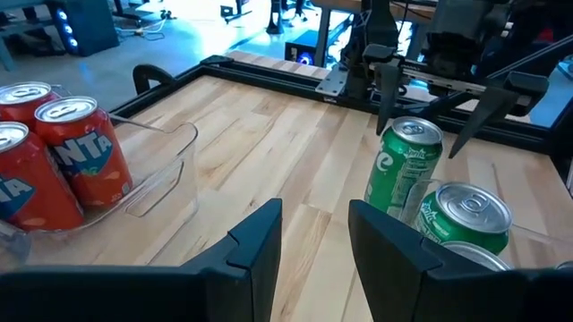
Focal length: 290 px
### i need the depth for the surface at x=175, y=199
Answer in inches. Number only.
14.9

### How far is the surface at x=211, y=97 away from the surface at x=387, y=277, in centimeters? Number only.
59.6

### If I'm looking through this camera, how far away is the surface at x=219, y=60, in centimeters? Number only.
73.8

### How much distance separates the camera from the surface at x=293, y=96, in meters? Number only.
0.641

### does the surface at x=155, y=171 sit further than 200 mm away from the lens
yes

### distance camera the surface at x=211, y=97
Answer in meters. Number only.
0.613

